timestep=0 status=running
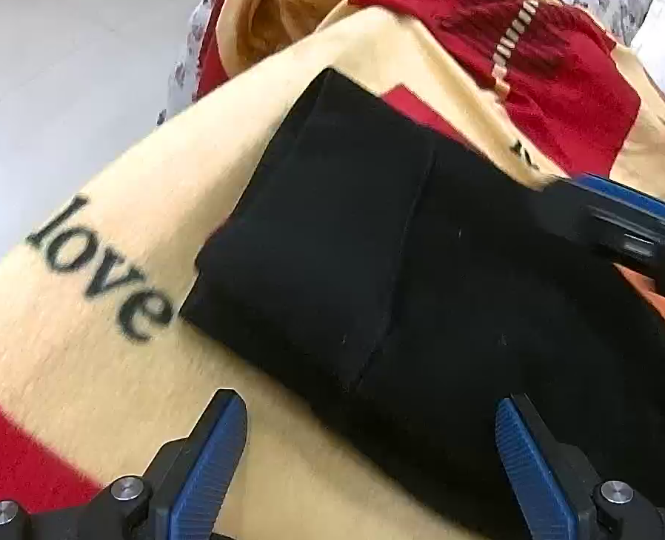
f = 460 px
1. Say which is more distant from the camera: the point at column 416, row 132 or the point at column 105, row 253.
the point at column 416, row 132
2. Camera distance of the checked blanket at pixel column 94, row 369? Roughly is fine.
4 inches
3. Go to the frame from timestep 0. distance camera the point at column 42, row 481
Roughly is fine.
4 inches
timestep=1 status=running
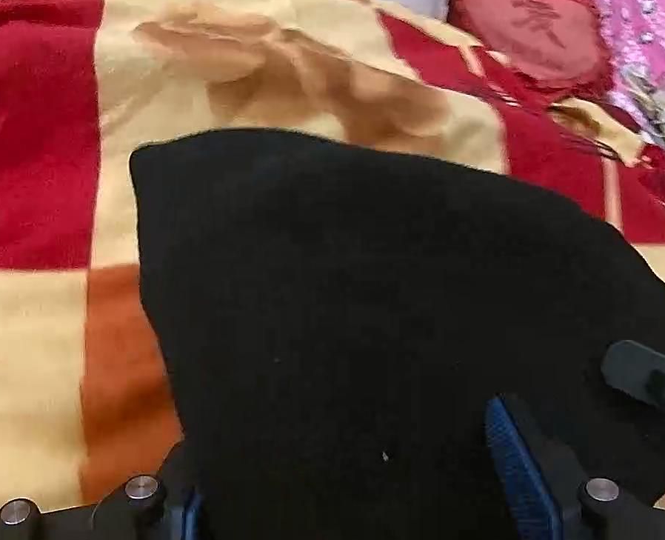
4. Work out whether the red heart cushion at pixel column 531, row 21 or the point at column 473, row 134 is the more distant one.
the red heart cushion at pixel column 531, row 21
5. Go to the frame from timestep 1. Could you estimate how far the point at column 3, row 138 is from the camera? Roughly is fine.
7 inches
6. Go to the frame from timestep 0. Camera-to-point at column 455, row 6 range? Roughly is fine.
11 inches
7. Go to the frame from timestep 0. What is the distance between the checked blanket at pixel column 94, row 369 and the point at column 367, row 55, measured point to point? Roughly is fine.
8 inches
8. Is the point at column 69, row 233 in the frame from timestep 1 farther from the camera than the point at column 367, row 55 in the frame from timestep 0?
no
